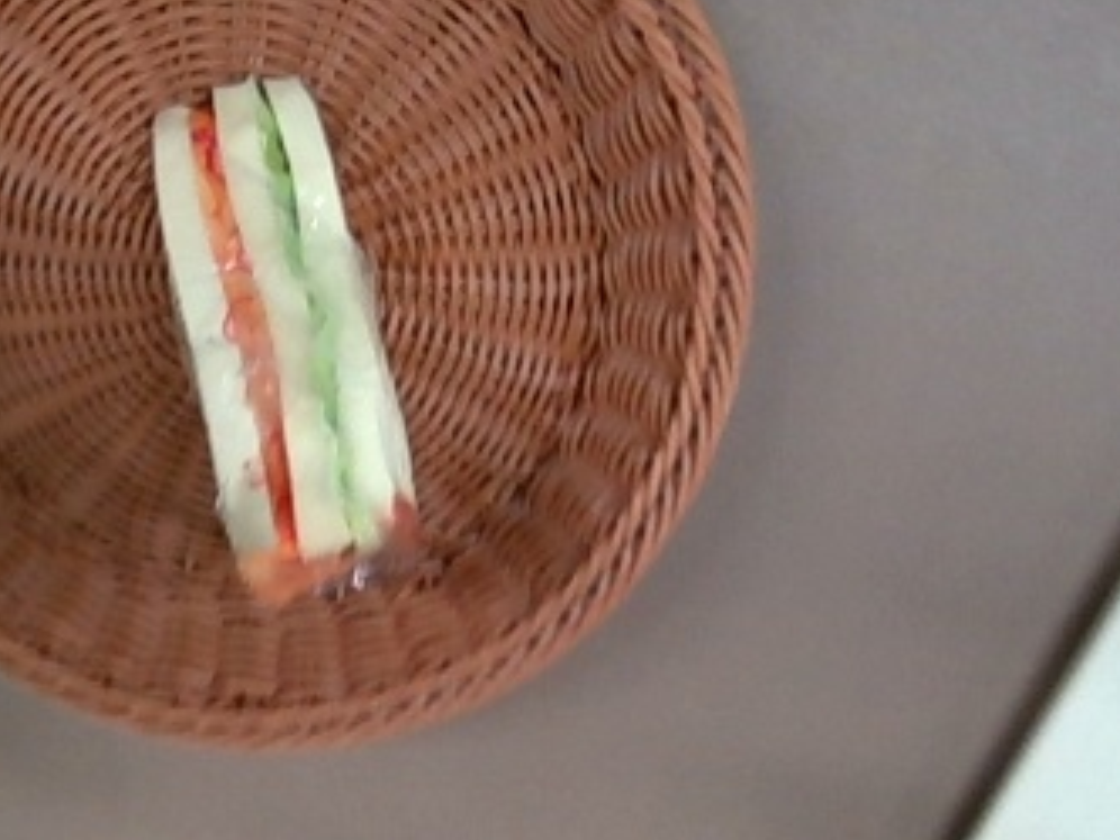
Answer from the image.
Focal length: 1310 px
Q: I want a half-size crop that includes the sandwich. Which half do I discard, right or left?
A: right
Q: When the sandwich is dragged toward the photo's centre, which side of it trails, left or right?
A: left
